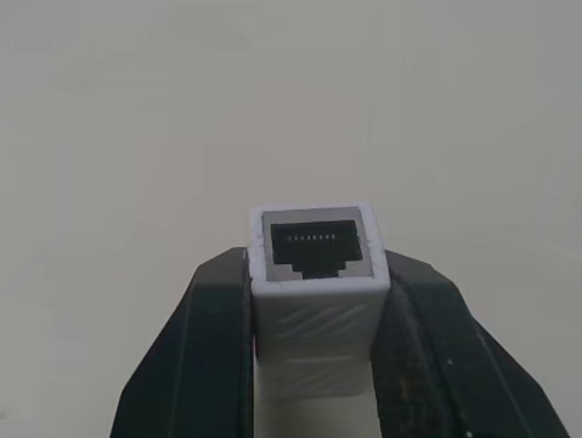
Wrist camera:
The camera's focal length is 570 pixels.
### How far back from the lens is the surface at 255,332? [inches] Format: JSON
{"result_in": 3.4}

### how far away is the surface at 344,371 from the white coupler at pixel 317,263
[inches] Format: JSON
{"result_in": 0.9}

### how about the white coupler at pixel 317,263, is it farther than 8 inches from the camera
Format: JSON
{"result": false}

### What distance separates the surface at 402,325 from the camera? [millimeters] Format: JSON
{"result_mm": 74}

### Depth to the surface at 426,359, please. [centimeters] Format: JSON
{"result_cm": 6.7}

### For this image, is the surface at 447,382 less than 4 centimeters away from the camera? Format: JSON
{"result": false}

